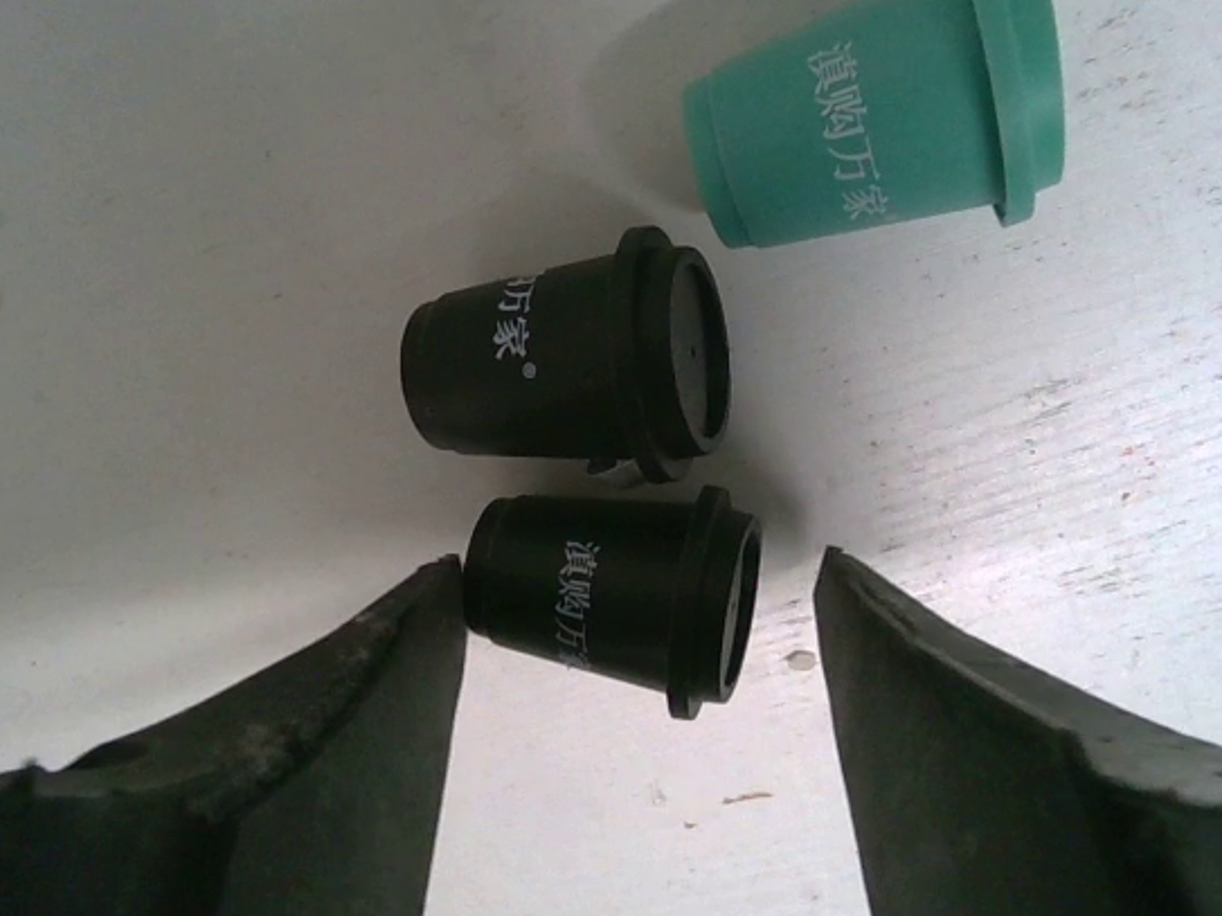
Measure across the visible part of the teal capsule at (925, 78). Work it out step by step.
Real size ≈ 4.4 cm
Endpoints: (683, 100), (1060, 67)
Size in pixels = sqrt((1060 - 683)^2 + (100 - 67)^2) = 378 px
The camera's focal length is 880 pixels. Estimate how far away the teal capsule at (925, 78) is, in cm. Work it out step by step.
Depth = focal length * real size / size in pixels = 880 * 4.4 / 378 = 10.2 cm
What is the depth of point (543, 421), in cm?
12.2
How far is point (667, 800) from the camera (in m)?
0.179
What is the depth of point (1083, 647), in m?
0.155
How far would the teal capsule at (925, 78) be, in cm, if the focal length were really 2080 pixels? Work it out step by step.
Depth = focal length * real size / size in pixels = 2080 * 4.4 / 378 = 24.2 cm
